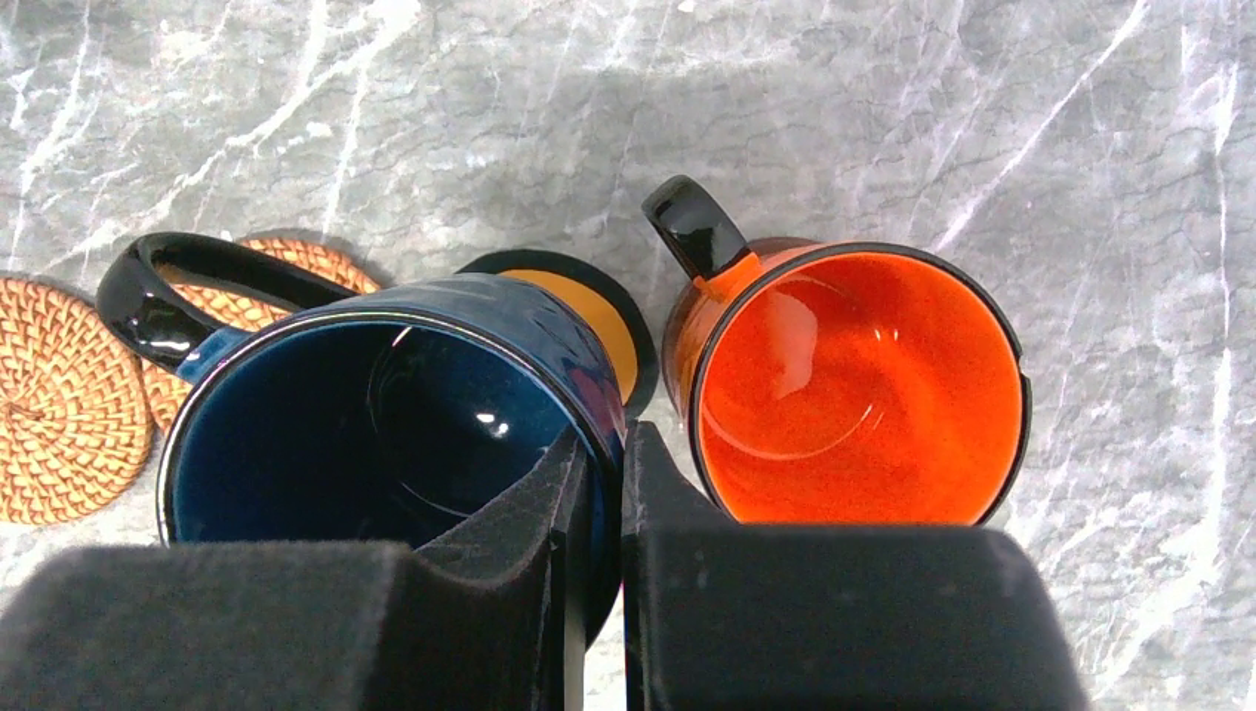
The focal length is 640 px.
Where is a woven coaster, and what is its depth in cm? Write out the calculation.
Pixel: (76, 425)
Opposite edges: (75, 298), (75, 517)
Apparent span = 517 - 298 = 219 px
Real span ≈ 8.8 cm
Distance from the camera = focal length × real span / apparent span = 640 × 8.8 / 219 = 25.7 cm
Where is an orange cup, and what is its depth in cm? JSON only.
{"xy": [847, 385], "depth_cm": 24.3}
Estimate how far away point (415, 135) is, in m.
0.24
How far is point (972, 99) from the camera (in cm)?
23.9
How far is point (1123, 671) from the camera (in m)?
0.28
